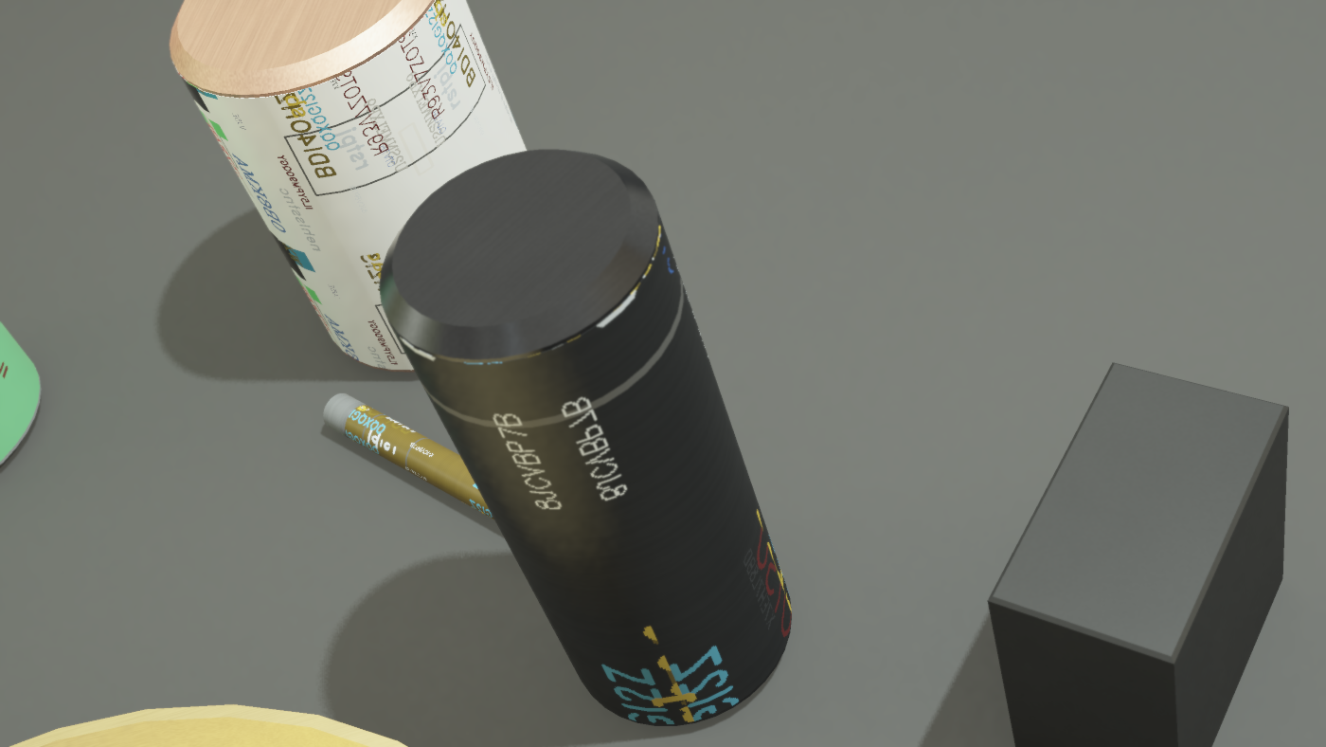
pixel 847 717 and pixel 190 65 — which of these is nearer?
pixel 847 717

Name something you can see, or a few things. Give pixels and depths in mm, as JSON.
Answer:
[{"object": "box", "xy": [1145, 568], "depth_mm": 311}]

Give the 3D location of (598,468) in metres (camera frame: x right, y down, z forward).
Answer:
(-0.012, 0.018, 0.313)

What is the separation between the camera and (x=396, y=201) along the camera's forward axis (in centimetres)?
43.1

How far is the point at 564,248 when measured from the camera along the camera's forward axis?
0.298 m

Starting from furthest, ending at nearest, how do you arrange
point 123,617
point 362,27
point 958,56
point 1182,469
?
point 958,56, point 123,617, point 362,27, point 1182,469

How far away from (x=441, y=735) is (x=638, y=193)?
0.158 meters

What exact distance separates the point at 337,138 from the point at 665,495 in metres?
0.144

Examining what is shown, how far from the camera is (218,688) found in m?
0.425

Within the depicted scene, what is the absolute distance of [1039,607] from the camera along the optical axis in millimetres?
311

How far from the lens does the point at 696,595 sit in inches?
13.73

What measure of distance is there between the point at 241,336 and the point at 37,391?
0.207 feet

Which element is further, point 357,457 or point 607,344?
point 357,457

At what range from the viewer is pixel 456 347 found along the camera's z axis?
29.2 cm

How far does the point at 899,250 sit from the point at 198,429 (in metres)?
0.207

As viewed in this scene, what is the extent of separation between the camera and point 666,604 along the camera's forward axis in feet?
1.136

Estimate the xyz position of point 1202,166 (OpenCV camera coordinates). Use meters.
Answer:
(0.147, -0.056, 0.459)

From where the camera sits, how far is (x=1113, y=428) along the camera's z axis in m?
0.334
